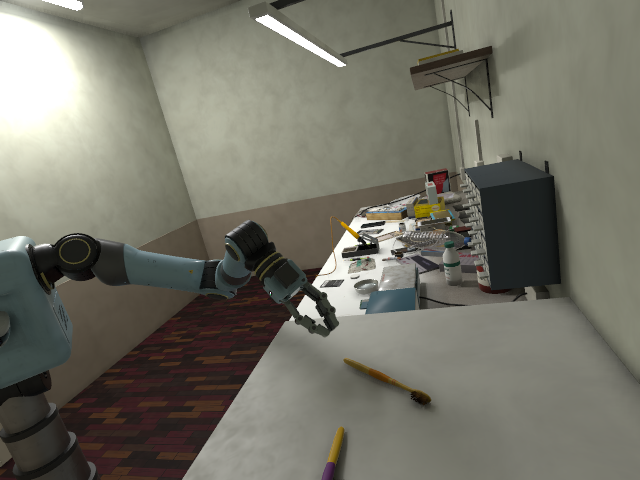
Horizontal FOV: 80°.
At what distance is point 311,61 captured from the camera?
3431 mm

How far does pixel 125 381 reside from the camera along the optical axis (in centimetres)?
264.9

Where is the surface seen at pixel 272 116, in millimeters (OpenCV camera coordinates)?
(-455, -1183, 3669)

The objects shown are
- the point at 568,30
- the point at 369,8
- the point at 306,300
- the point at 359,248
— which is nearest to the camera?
the point at 568,30

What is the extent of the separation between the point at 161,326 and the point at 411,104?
9.750 ft

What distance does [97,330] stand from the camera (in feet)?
9.324

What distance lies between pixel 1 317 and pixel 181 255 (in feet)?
10.271

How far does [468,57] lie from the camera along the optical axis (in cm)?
114.5

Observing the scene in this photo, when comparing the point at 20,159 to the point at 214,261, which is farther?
the point at 20,159

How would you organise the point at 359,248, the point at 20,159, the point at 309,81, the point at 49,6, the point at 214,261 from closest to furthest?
the point at 214,261 < the point at 359,248 < the point at 20,159 < the point at 49,6 < the point at 309,81

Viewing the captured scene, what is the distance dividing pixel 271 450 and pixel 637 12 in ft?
2.233

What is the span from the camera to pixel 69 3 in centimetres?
263.0

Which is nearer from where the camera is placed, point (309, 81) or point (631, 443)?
point (631, 443)

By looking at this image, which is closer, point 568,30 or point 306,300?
point 568,30

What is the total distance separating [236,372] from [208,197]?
2214mm

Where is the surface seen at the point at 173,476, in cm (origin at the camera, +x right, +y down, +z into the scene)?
(-66.1, 106.7, 172.8)

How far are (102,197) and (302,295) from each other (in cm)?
182.5

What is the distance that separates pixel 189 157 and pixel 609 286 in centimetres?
400.2

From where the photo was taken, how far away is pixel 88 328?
277.4 centimetres

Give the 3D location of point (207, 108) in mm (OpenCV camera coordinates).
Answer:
(-1117, -1306, 3803)

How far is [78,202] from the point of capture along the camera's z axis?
285.2cm

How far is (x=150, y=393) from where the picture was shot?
243.2 cm

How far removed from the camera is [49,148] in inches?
106.04
